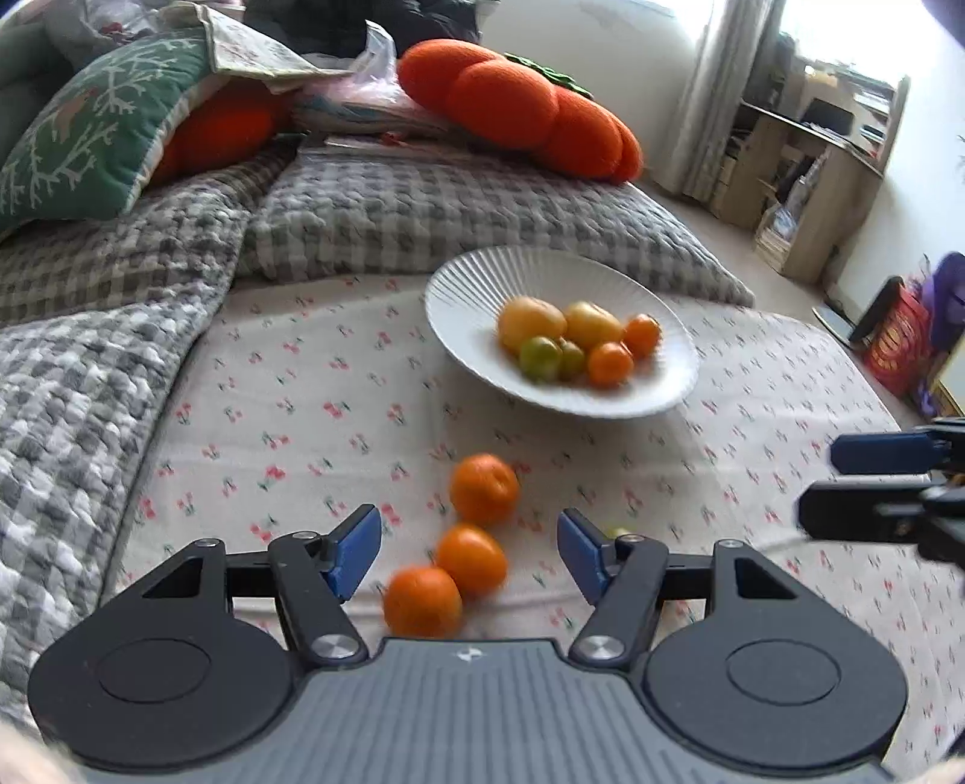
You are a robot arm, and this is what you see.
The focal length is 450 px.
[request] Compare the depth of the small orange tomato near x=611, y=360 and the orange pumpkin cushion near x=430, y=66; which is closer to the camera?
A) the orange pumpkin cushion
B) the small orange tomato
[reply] B) the small orange tomato
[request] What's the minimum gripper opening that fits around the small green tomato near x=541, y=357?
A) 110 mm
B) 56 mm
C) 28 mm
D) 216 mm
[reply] C) 28 mm
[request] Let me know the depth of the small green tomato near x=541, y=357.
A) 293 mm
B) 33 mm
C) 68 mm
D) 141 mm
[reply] A) 293 mm
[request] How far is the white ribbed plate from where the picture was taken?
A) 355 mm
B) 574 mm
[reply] A) 355 mm
